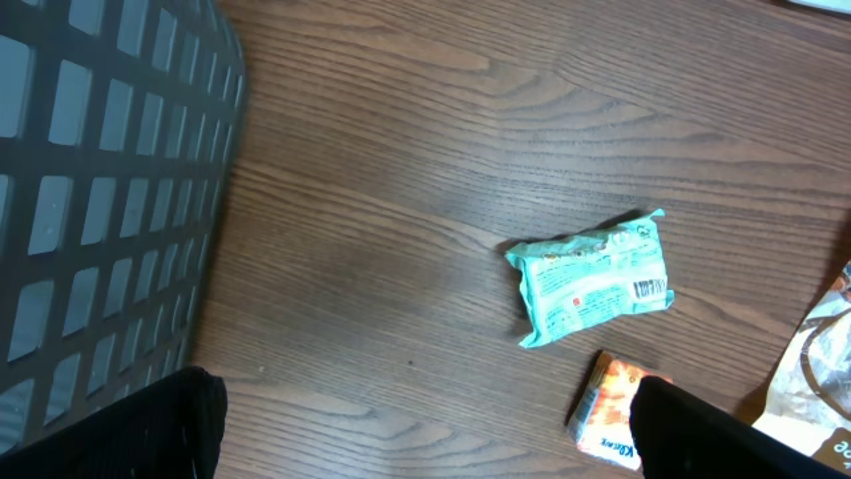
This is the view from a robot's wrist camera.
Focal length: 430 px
In an upside-down mirrored copy of this picture, flipped only top to bottom, which half holds the barcode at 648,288: left or right? Right.
If the two vertical halves of the frame changed places, would the barcode be found to the left of the centre line? Yes.
Where should a text box go to avoid covering the teal packet at 595,274, right or left? Left.
